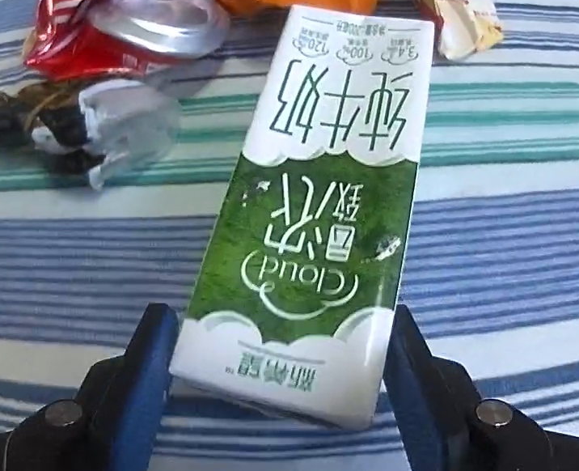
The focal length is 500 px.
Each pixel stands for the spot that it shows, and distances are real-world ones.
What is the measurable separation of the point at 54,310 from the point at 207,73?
12.4cm

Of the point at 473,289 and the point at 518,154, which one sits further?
the point at 518,154

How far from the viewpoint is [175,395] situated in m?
0.137

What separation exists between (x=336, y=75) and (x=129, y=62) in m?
0.090

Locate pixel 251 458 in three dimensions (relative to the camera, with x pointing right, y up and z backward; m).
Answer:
(-0.010, -0.061, -0.126)

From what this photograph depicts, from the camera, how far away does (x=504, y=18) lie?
0.229 meters

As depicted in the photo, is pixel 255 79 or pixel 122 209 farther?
pixel 255 79

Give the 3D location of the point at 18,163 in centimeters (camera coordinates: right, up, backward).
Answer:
(-11.7, 2.9, -19.1)

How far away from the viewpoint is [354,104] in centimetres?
12.6

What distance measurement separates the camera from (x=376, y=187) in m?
0.117

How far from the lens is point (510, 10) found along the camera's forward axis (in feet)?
0.762

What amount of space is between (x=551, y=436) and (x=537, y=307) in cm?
7.4

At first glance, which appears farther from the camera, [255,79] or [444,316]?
[255,79]

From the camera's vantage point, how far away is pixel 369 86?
128 mm

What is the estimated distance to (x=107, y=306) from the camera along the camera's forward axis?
154mm

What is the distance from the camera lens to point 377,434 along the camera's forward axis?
128mm

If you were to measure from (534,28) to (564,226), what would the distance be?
0.416 ft

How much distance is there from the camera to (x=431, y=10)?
20.5 cm

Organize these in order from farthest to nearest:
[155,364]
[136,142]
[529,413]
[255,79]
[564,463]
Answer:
[255,79] → [136,142] → [529,413] → [155,364] → [564,463]

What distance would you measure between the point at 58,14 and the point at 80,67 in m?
0.026

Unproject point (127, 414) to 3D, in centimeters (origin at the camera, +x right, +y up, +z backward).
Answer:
(-2.8, -3.2, -8.2)

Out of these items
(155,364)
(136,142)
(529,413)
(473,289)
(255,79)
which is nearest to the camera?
(155,364)

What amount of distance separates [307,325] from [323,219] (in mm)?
25
